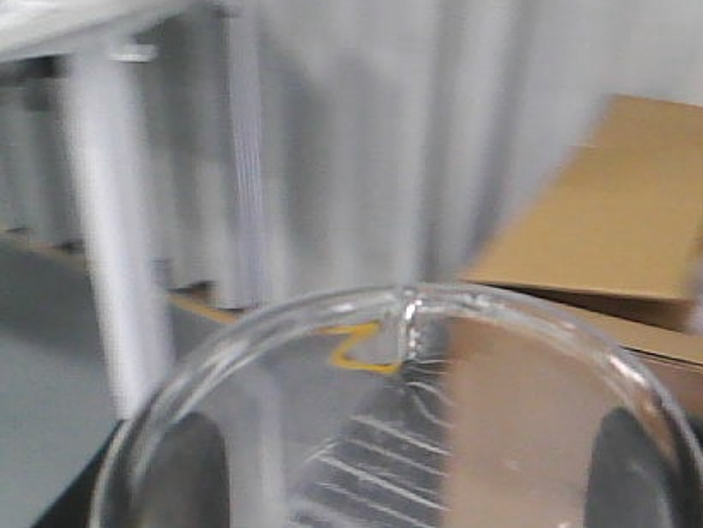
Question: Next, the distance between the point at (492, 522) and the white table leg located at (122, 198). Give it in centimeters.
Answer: The direct distance between the point at (492, 522) and the white table leg located at (122, 198) works out to 117.1cm.

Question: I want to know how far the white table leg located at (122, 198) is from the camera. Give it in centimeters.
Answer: Along the camera's viewing axis, the white table leg located at (122, 198) is 125.6cm out.

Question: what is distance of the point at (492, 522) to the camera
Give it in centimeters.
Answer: The camera is separated from the point at (492, 522) by 14.9cm.

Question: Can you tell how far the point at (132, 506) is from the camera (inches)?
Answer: The point at (132, 506) is at a depth of 3.6in.

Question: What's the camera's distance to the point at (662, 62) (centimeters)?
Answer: The estimated depth of the point at (662, 62) from the camera is 127.7cm.

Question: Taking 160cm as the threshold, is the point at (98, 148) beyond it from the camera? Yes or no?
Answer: No

